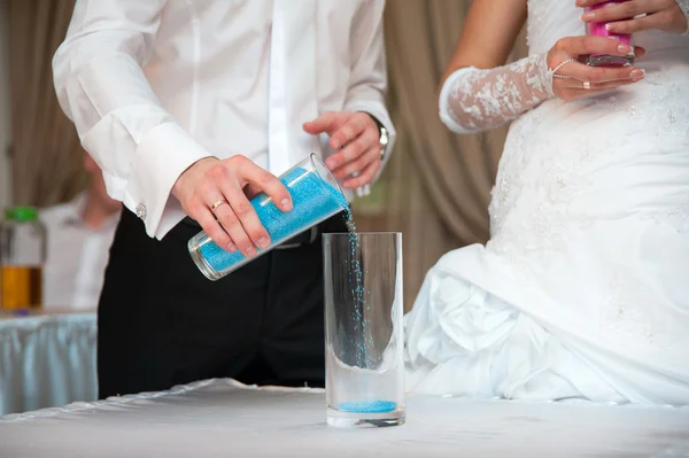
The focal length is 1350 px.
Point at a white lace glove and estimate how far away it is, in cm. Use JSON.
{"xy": [494, 94], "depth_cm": 202.2}
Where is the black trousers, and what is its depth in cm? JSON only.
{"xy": [208, 315], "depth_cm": 210.5}
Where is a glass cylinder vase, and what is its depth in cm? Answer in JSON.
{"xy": [364, 328], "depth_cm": 153.5}
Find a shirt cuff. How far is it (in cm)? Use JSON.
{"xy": [160, 176], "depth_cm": 176.8}
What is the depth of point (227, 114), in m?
2.131
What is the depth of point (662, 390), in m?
1.759
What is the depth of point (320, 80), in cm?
221.6
